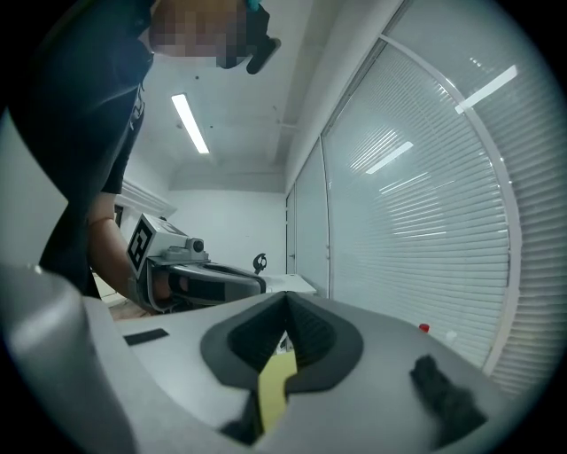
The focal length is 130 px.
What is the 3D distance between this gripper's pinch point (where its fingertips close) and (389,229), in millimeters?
725

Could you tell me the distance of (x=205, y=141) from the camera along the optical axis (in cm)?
185.6

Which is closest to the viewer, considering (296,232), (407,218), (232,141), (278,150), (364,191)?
(407,218)

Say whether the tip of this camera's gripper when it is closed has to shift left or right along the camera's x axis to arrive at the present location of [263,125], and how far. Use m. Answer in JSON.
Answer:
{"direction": "left", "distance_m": 0.432}

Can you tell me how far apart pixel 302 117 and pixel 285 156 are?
1456 mm

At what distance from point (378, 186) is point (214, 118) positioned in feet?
9.690

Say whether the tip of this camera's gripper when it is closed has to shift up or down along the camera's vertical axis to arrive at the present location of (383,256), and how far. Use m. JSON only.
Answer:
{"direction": "down", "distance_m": 0.113}

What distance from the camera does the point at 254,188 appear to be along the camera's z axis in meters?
3.326

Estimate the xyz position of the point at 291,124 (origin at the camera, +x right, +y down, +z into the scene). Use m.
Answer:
(0.140, -2.097, 2.389)

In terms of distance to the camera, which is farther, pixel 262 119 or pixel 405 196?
pixel 262 119

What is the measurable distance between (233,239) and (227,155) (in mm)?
2200

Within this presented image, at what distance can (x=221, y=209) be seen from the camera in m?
3.086

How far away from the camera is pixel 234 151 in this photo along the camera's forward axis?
3.001 metres

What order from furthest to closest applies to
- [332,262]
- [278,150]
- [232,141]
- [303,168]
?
[278,150], [232,141], [303,168], [332,262]

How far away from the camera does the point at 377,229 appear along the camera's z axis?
0.666m

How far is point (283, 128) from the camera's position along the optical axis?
2.468 metres

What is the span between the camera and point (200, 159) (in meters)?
3.054

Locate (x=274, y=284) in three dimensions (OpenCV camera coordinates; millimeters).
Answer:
(-128, 681, 1482)

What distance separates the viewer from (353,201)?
2.880ft

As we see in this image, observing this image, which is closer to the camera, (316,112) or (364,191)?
(364,191)

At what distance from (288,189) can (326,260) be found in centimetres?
216.9

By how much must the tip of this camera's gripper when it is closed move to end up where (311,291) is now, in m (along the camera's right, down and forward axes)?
(0.262, 0.584, 1.107)

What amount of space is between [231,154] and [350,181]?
3.275 metres

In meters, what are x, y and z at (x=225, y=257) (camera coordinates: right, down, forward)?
(-1.371, 0.732, 2.884)

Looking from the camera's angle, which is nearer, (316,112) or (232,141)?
(316,112)

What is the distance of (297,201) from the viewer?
2.299m

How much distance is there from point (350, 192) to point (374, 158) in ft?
0.983
